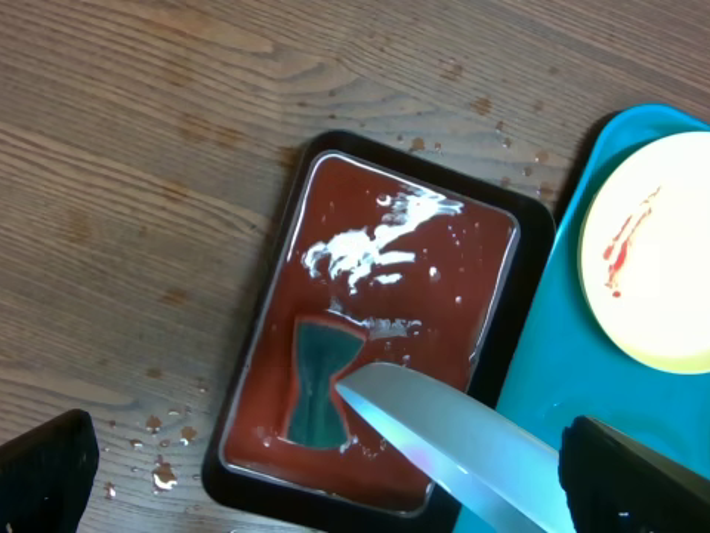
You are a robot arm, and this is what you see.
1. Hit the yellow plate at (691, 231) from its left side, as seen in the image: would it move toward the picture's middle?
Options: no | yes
no
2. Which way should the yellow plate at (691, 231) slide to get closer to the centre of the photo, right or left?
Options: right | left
left
